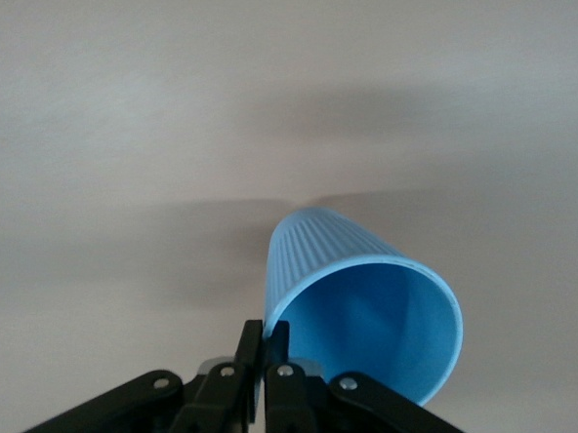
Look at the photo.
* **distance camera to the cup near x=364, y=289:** 23.5 cm
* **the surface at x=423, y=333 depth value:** 17.7 cm
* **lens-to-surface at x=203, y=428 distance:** 8.6 cm
